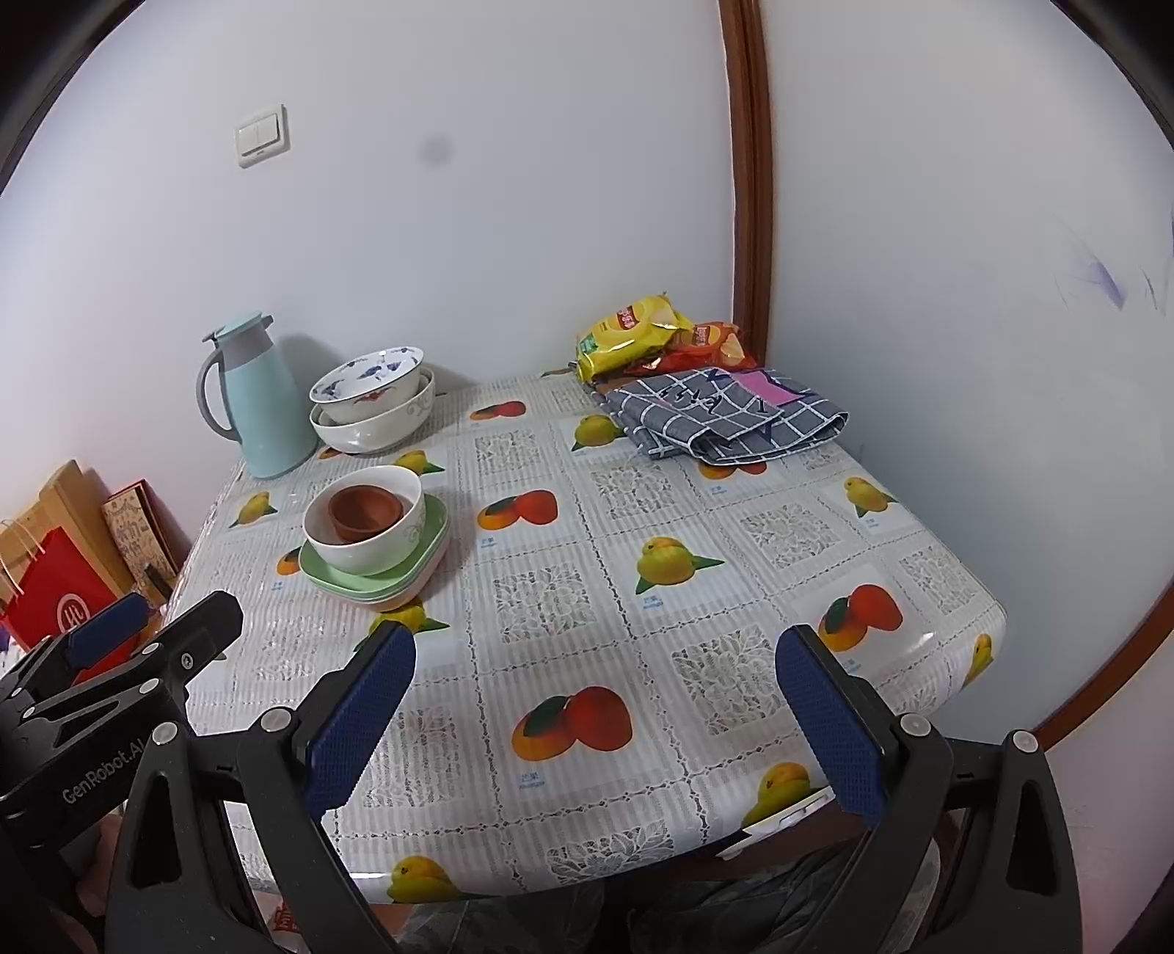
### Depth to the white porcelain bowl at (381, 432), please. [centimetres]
53.9 cm

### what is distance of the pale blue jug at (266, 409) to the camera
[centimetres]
51.3 cm

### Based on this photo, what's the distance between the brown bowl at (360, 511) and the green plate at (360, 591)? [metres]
0.078 m

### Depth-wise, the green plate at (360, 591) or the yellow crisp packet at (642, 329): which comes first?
The green plate

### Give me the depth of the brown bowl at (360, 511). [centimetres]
39.6 cm

